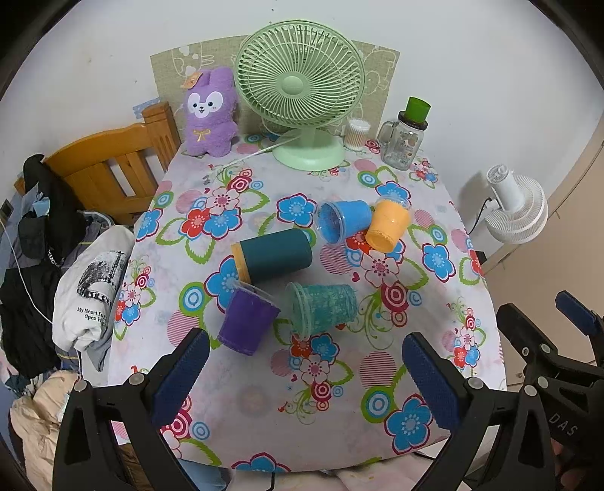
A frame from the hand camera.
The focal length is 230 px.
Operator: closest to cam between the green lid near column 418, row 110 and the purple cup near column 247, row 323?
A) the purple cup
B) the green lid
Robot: A) the purple cup
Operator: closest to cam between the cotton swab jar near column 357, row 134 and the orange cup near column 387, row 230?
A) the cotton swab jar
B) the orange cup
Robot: B) the orange cup
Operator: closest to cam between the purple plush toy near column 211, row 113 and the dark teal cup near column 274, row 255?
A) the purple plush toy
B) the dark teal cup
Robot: B) the dark teal cup
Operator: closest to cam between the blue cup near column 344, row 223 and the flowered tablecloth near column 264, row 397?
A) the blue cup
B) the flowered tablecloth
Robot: B) the flowered tablecloth
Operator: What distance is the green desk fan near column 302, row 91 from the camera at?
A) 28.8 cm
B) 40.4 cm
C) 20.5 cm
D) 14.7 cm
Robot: A) 28.8 cm
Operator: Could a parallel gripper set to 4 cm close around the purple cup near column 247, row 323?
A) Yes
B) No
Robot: B) No
